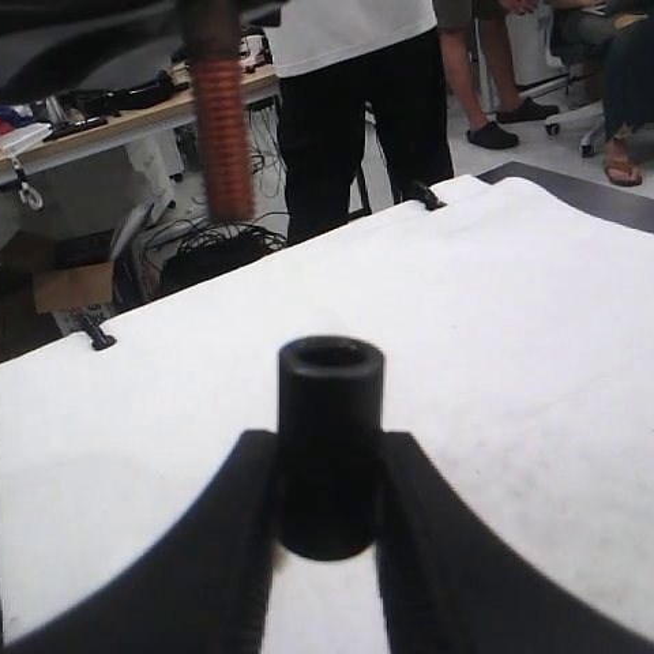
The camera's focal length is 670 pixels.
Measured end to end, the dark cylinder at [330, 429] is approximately 4 cm.
